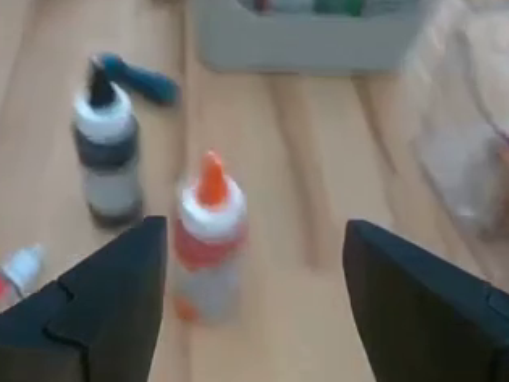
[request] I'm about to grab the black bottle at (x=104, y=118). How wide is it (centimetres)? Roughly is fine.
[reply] 3 centimeters.
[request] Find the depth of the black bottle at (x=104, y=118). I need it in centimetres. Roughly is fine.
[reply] 26 centimeters.
